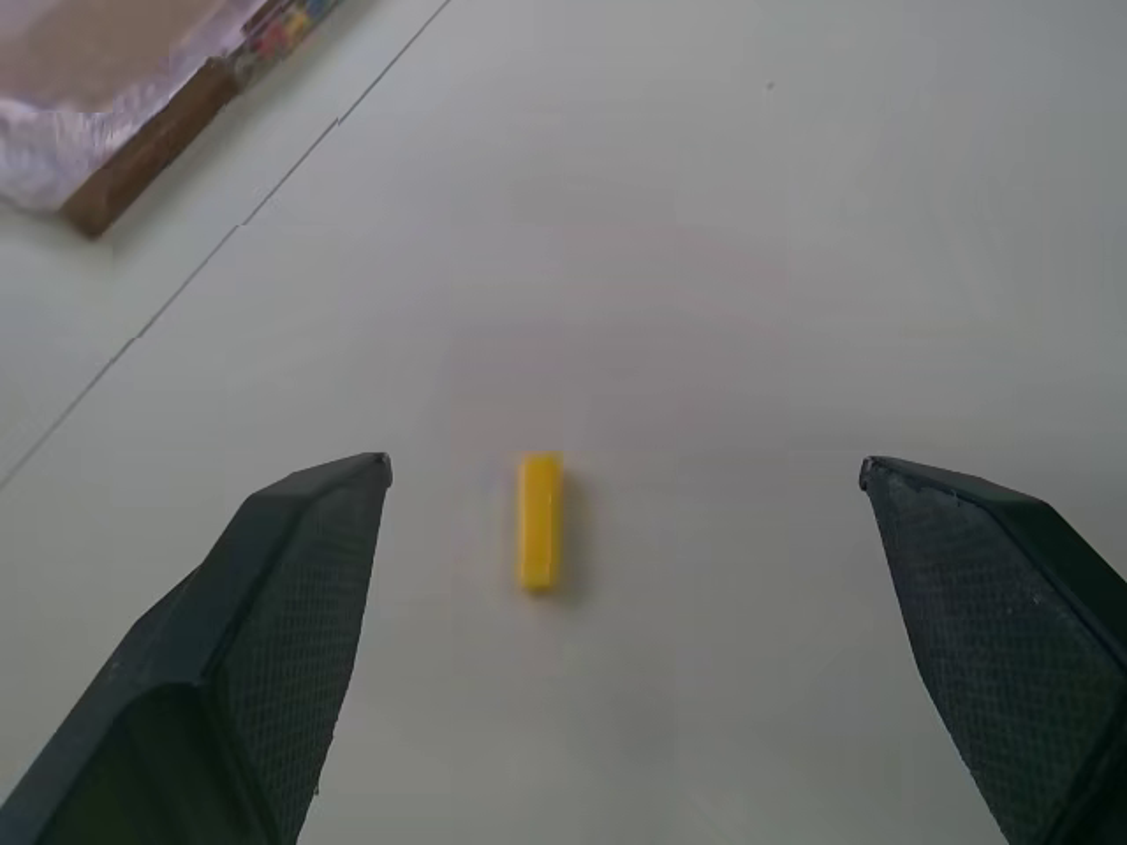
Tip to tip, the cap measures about 4 centimetres.
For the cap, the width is 1 centimetre.
